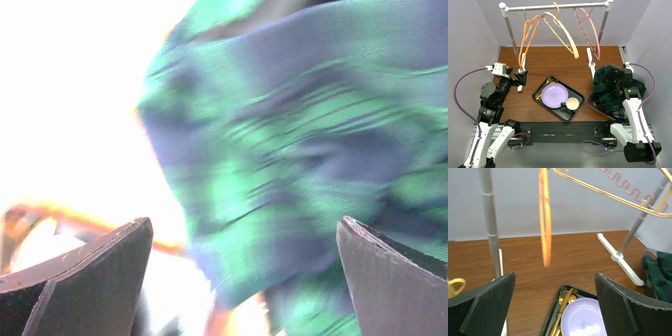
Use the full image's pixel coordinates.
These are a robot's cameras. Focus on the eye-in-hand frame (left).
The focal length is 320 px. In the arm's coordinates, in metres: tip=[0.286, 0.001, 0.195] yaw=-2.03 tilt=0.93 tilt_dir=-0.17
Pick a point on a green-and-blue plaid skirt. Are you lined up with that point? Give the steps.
Green-and-blue plaid skirt: at (321, 145)
Spot straight below the gripper: (309, 201)
Offset right in the picture ≈ 0.030 m
Offset up in the picture ≈ 0.039 m
Picture right, in the arm's axes = (cos(yaw), sin(yaw)) = (cos(-2.03), sin(-2.03)) = (-0.443, -0.896)
Picture up, in the arm's axes = (-sin(yaw), cos(yaw)) = (0.896, -0.443)
Move = offset right × picture right + offset up × picture up = 0.030 × (-0.443, -0.896) + 0.039 × (0.896, -0.443) = (0.022, -0.044) m
Target = tip + move = (0.286, 0.001) + (0.022, -0.044) = (0.308, -0.043) m
Length of the move = √(0.022² + (-0.044)²) = 0.049 m
Lined up (within 0.02 m)? 0.049 ≥ 0.02, so no
